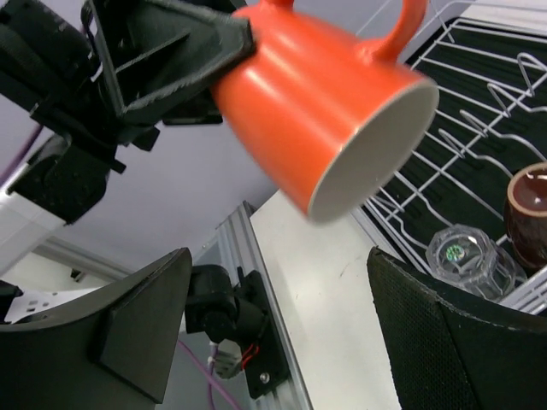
how much do we shift the wrist sideways to center the fingers on the orange mug at (326, 110)
0.019 m to the right
Work out how far left or right the brown cup at (525, 213) is from the claw.
0.162 m to the right
Tell me whether the jaws would still fall short of the brown cup at (525, 213) once pushed 0.02 m along their axis.
yes
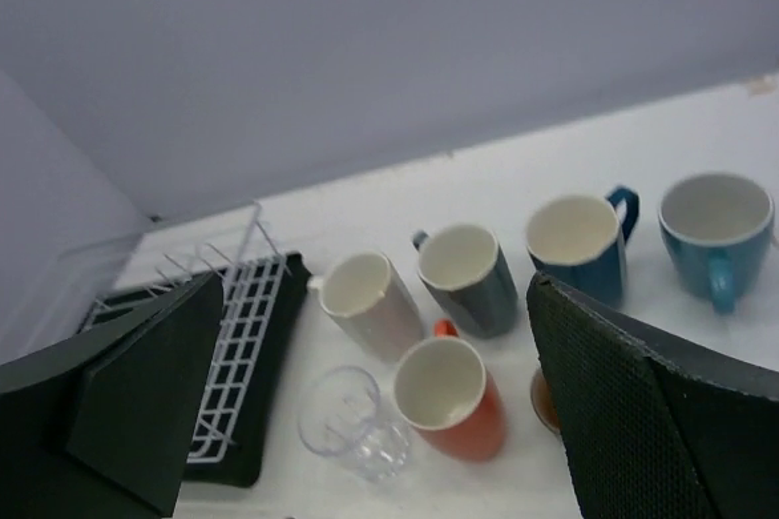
how much do we shift the wrist sideways to center the fingers on the orange mug at (447, 393)
0.065 m to the right
Tell me whether the jaws would still fall short of the orange mug at (447, 393) once pushed 0.2 m along their axis.
no
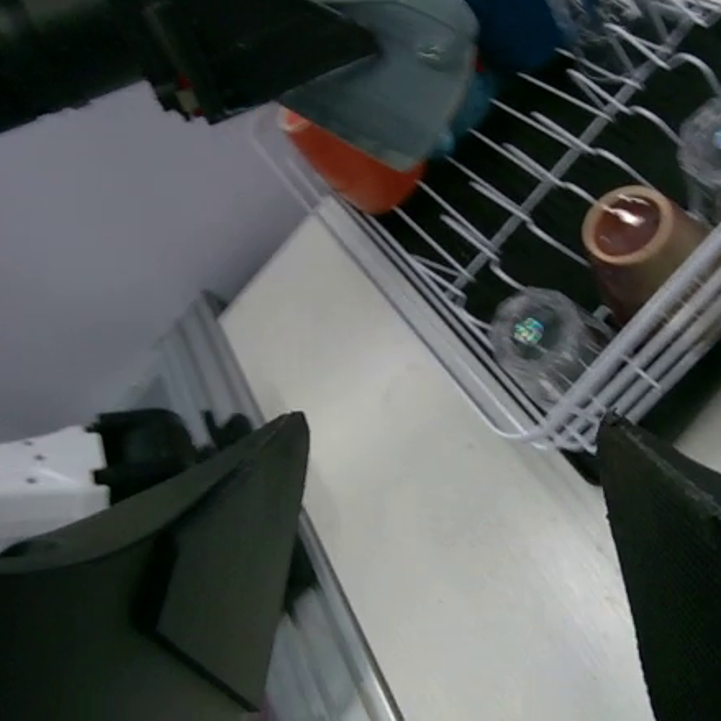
how much do we shift the wrist sideways to center the fingers on the orange mug at (374, 187)
0.065 m to the left
Tell me whether the jaws would still fall short of the brown cup at (636, 236) once pushed 0.06 m along their axis.
yes
